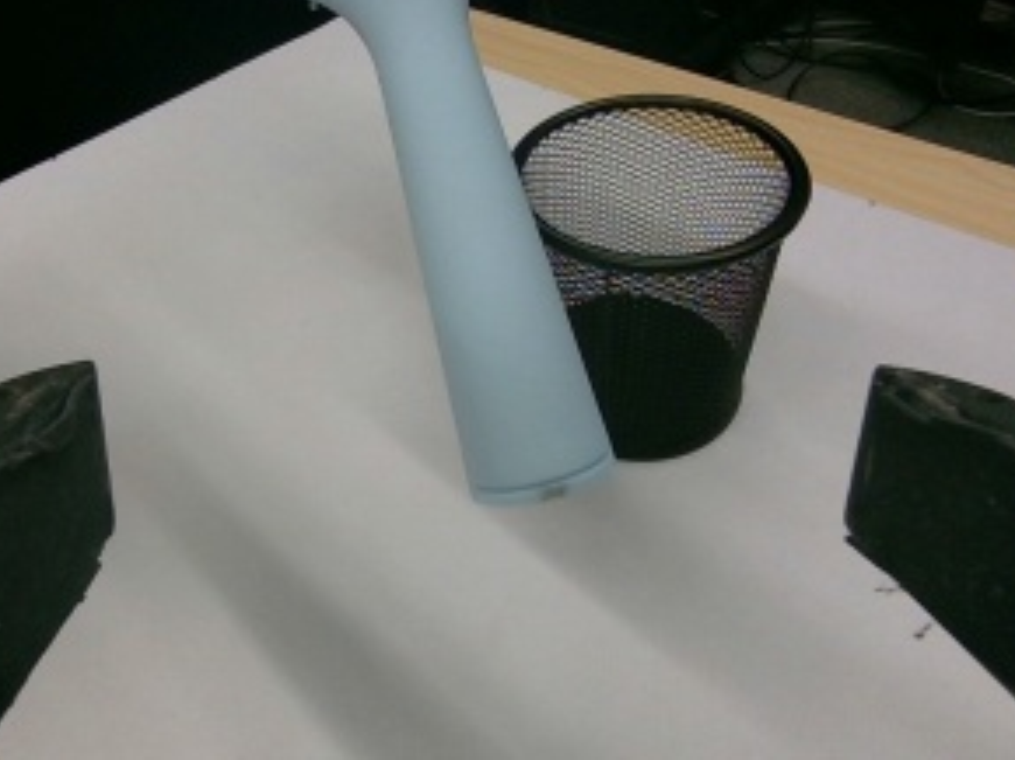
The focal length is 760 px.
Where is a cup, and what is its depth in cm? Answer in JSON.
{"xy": [663, 176], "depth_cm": 27.5}
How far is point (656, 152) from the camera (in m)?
0.270
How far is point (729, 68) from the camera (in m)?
1.689
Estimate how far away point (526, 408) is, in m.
0.148
